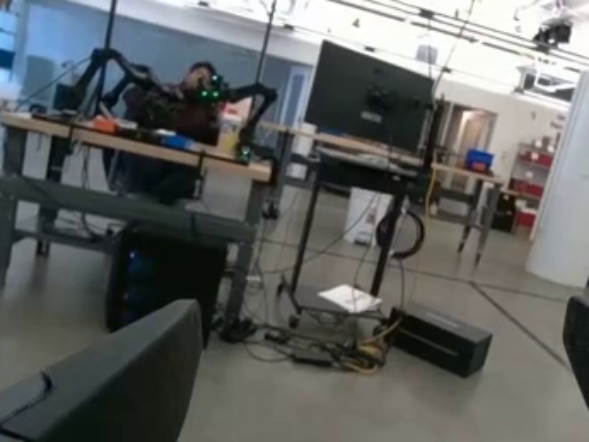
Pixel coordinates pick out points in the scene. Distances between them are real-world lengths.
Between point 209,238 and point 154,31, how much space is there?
3394mm

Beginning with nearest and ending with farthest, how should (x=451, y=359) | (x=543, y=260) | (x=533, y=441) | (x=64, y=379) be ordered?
1. (x=64, y=379)
2. (x=533, y=441)
3. (x=451, y=359)
4. (x=543, y=260)

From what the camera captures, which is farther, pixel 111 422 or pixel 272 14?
pixel 272 14

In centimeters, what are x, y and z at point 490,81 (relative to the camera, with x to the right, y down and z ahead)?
(176.2, -125.4, 485.2)

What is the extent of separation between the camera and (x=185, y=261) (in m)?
2.17

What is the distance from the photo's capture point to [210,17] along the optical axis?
16.043 ft

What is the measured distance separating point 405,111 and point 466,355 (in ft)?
4.00

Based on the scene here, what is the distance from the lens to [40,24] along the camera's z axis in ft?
16.37

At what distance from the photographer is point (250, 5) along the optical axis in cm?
485.8

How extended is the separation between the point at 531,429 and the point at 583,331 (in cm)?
243.1

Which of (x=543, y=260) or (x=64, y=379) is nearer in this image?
(x=64, y=379)

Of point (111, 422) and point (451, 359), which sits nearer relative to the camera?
point (111, 422)

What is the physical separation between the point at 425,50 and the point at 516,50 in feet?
2.60

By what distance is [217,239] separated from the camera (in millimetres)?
2164

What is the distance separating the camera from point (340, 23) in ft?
16.18

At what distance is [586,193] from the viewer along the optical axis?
4.22m

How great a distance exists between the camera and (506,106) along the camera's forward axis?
16.168 feet

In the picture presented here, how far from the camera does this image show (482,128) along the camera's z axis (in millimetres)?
4935

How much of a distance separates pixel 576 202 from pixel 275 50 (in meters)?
2.84

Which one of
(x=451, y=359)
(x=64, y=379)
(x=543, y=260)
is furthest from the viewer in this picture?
(x=543, y=260)

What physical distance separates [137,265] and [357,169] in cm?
103.7

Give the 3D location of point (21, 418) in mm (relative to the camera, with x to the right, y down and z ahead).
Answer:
(-30, 22, 64)

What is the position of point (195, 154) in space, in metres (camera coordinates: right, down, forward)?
(-0.346, -0.237, 2.029)
